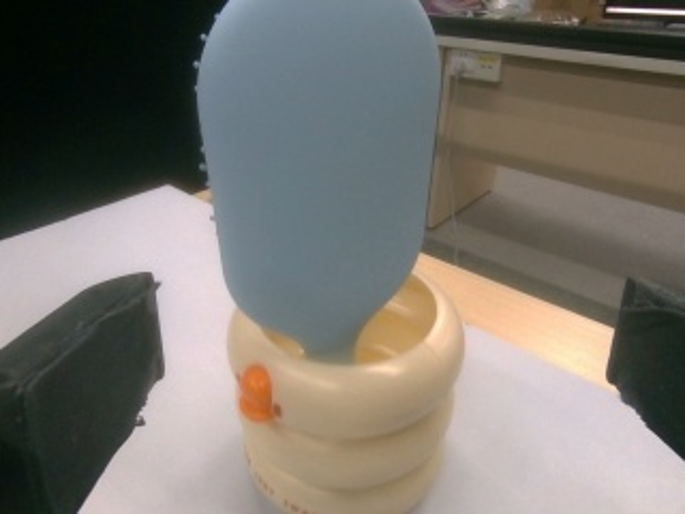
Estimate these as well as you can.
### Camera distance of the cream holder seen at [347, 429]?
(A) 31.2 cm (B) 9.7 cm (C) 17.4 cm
(C) 17.4 cm

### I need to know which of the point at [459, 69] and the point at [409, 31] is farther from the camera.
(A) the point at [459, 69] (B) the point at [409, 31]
(A) the point at [459, 69]

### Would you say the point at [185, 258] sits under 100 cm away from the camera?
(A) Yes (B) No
(A) Yes

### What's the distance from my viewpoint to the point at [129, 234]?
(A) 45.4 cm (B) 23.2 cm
(A) 45.4 cm

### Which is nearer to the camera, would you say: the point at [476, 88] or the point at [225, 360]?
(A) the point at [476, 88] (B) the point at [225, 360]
(B) the point at [225, 360]

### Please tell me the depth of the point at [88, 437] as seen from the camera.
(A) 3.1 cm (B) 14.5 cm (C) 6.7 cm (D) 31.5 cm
(C) 6.7 cm

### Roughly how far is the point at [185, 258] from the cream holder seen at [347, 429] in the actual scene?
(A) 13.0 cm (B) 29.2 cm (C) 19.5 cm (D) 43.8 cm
(B) 29.2 cm

